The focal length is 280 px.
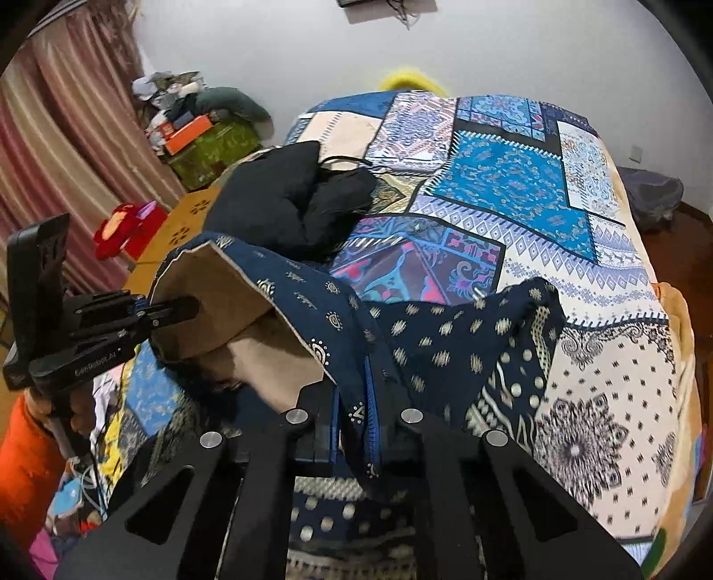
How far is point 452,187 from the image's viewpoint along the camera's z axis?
334 mm

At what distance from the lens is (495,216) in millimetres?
290

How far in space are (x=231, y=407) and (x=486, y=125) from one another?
600 millimetres

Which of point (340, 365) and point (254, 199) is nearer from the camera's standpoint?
point (340, 365)

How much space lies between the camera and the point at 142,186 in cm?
128.1

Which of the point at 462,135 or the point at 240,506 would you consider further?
the point at 462,135

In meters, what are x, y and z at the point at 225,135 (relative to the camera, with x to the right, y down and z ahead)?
(-0.704, -0.918, 1.283)

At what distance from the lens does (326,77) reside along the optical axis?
1.08m

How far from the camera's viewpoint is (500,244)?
0.27m

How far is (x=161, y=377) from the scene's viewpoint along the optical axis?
0.34 m

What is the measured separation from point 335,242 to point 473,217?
172 mm

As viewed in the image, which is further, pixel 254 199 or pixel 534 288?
pixel 254 199

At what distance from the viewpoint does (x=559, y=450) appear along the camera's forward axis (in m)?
0.13

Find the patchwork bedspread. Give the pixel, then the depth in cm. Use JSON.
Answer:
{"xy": [512, 179], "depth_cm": 36.1}

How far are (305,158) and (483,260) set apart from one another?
319 mm

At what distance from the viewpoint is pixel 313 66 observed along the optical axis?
40.80 inches

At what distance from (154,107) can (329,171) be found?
188.2 centimetres

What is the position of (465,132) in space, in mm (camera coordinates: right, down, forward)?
(220, -306, 422)
